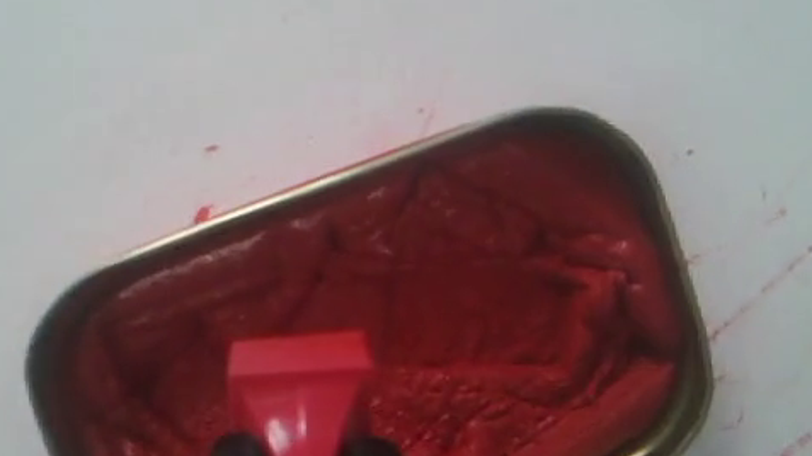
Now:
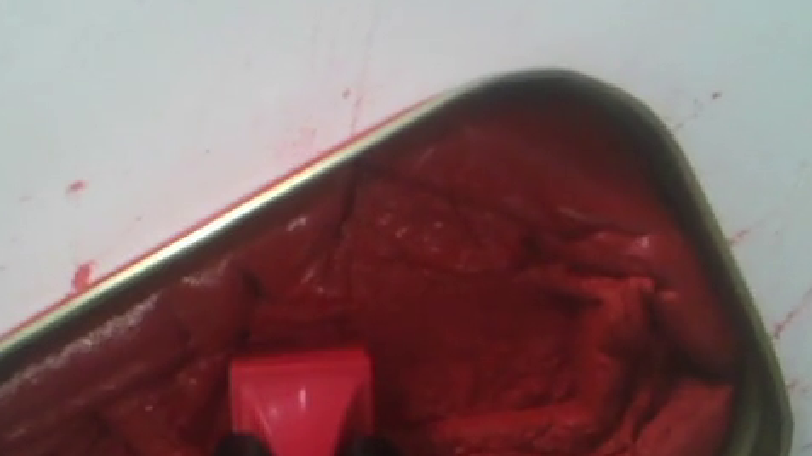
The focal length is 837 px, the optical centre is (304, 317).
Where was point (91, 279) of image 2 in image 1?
[211, 215]
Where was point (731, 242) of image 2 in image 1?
[688, 261]
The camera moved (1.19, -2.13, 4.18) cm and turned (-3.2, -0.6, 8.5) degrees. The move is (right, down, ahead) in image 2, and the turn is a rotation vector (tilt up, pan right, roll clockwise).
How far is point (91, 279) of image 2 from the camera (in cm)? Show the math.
In image 1: (211, 215)
Lens distortion: small
Corrected for the turn = (211, 215) rotated by (3.2, 0.6, -8.5) degrees = (202, 182)
Parallax in x = 202 - 91 = 111 px
Pixels from centre = 202 - 304 = -102 px
Depth = (focal length * move right - pixels from centre * move ahead) / parallax = (837 * 1.19 - (-102) * 4.18) / 111 = (996.03 - (-426.36)) / 111 = 1422.39 / 111 = 12.8 cm
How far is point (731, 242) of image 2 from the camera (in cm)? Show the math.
In image 1: (688, 261)
Lens distortion: small
Corrected for the turn = (688, 261) rotated by (3.2, 0.6, -8.5) degrees = (685, 156)
Parallax in y = 156 - 242 = -86 px
Pixels from centre = 156 - 317 = -161 px
Depth = (focal length * move down - pixels from centre * move ahead) / parallax = (837 * (-2.13) - (-161) * 4.18) / (-86) = (-1782.81 - (-672.98)) / (-86) = -1109.83 / (-86) = 12.9 cm
